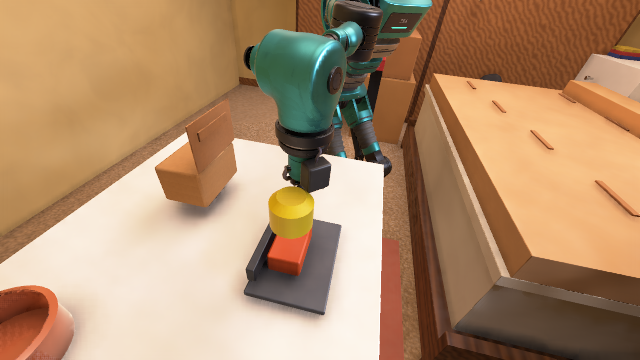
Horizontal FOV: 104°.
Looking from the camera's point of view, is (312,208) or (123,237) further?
(123,237)

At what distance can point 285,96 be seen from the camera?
9.73 inches

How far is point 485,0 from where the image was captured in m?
1.955

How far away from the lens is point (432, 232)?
1.183m

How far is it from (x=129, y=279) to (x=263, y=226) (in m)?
0.231

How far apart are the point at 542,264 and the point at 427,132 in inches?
46.74

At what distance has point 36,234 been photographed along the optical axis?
126.6 centimetres

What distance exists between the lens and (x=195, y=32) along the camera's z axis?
7.488 feet

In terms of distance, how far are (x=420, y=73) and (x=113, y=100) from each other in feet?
8.028

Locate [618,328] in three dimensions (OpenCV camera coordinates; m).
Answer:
(0.795, 0.396, 0.671)

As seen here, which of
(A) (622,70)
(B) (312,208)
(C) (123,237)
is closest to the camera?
(B) (312,208)

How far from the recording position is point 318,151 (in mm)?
287

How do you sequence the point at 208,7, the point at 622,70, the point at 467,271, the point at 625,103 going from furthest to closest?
1. the point at 208,7
2. the point at 622,70
3. the point at 625,103
4. the point at 467,271

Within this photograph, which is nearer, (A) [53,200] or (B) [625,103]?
(B) [625,103]

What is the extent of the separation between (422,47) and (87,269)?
258.4 centimetres

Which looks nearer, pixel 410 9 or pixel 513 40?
pixel 410 9

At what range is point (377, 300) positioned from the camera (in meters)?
0.412

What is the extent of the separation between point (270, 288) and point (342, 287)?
12.0cm

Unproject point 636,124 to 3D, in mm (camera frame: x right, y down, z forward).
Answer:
(1447, -254, 1151)

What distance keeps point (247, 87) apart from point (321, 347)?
326.3cm

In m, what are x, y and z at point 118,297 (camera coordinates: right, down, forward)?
(-0.308, 0.180, 0.385)

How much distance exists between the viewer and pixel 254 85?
3.198m

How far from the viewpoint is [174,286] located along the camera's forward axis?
405 millimetres
